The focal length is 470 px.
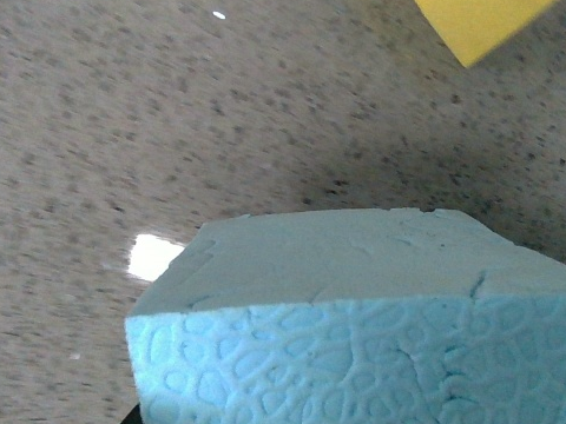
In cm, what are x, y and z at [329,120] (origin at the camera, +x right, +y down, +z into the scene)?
(1.6, -3.1, 15.7)

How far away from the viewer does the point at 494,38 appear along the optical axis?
0.119m

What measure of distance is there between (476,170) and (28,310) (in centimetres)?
16.6

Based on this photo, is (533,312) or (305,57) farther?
(305,57)

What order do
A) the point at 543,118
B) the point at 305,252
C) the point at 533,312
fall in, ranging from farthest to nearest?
the point at 543,118
the point at 305,252
the point at 533,312

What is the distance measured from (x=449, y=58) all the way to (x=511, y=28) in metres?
0.042

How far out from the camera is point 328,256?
0.234ft

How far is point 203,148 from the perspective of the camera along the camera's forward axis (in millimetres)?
163

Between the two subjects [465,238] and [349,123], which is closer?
[465,238]

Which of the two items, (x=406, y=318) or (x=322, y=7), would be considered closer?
(x=406, y=318)

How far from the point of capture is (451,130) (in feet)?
0.500

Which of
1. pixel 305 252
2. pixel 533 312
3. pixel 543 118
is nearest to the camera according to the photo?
pixel 533 312

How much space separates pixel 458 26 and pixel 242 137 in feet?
0.247

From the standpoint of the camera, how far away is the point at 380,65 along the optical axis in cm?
15.4

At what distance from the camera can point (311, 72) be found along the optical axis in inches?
6.17

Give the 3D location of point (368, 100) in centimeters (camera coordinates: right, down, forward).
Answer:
(2.8, -3.7, 15.5)

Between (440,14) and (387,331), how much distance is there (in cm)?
11.6

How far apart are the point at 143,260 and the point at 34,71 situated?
0.077 meters

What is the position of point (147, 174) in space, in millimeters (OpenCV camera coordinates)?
(-47, -13, 165)

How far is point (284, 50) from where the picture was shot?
157 millimetres

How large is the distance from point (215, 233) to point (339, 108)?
0.083m

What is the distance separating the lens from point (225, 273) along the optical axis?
0.068 metres

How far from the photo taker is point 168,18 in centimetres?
16.1
